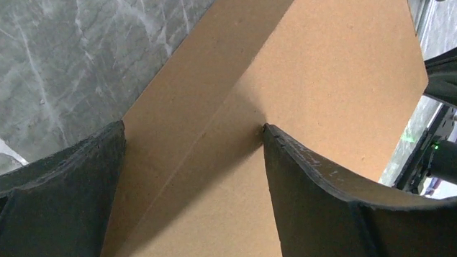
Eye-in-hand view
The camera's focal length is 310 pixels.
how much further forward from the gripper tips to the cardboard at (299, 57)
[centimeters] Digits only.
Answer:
3.1
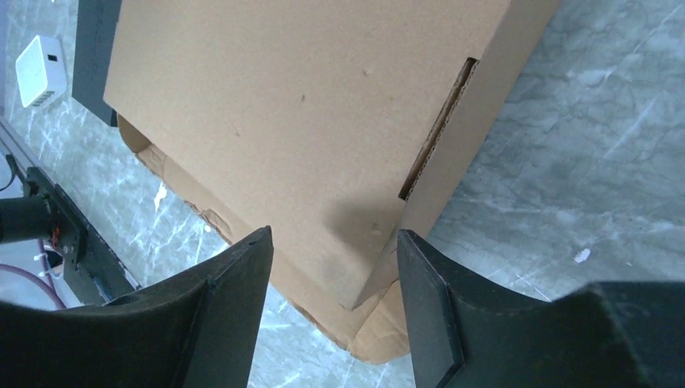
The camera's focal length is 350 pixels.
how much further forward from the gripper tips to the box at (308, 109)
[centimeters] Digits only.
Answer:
5.8
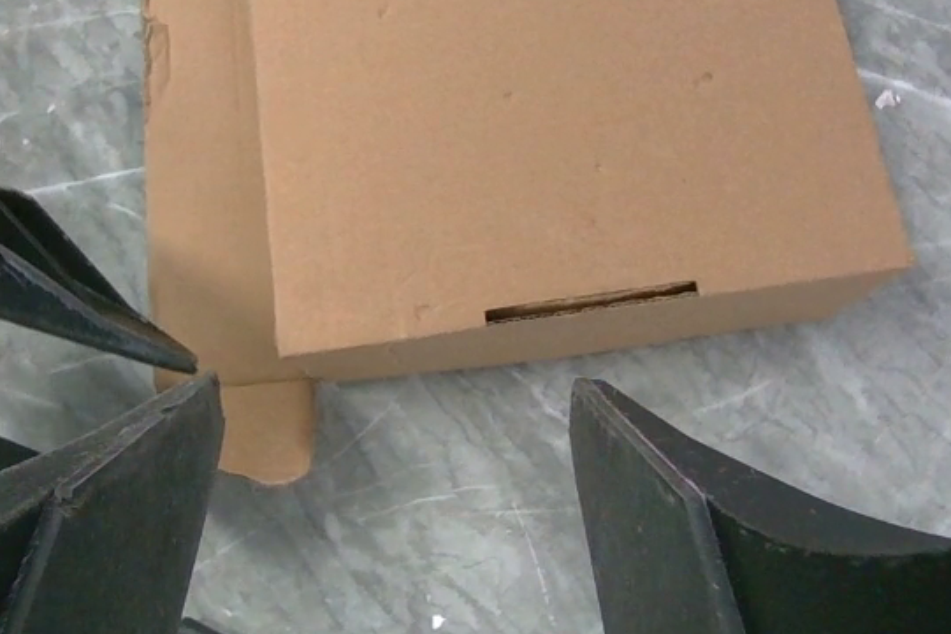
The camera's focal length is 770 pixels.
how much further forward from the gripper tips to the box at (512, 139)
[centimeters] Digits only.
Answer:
10.4
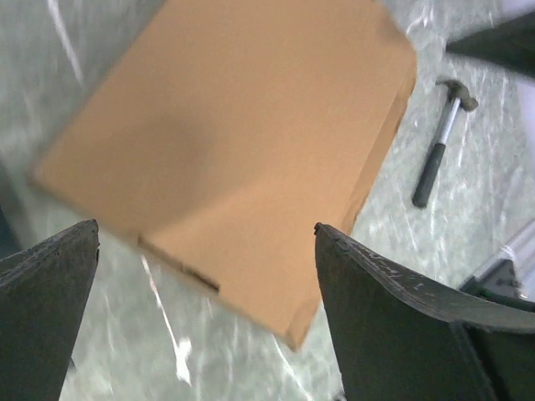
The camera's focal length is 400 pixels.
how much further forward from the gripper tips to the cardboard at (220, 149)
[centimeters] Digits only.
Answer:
8.5
